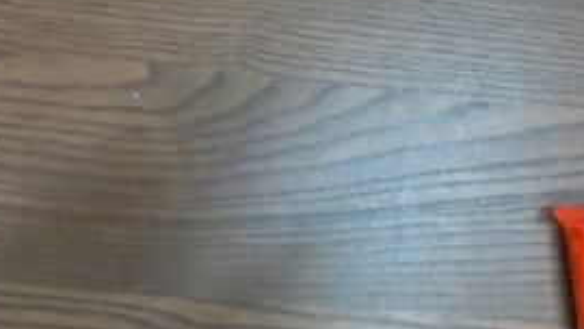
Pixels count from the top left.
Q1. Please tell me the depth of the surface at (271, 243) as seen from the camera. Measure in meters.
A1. 0.380 meters from the camera.

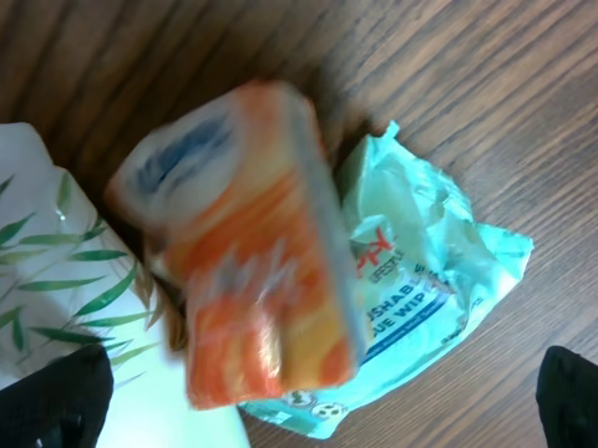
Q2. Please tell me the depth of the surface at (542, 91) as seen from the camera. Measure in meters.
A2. 0.127 meters from the camera.

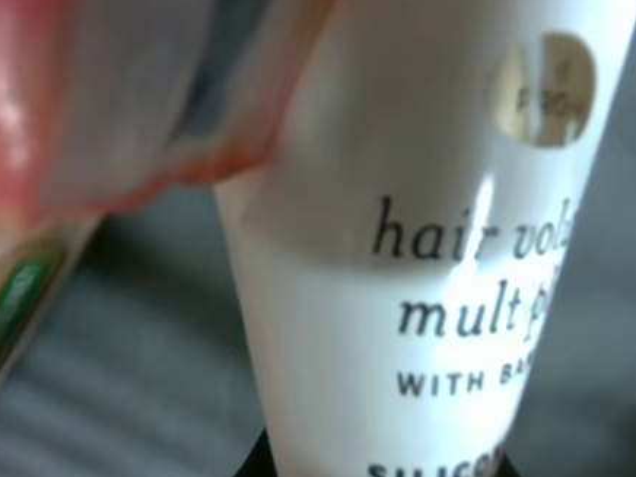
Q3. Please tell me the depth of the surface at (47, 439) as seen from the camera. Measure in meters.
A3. 0.125 meters from the camera.

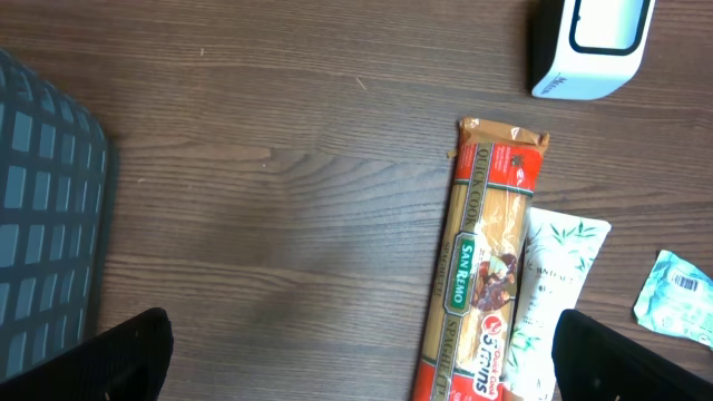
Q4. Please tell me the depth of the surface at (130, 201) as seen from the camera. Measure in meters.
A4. 0.369 meters from the camera.

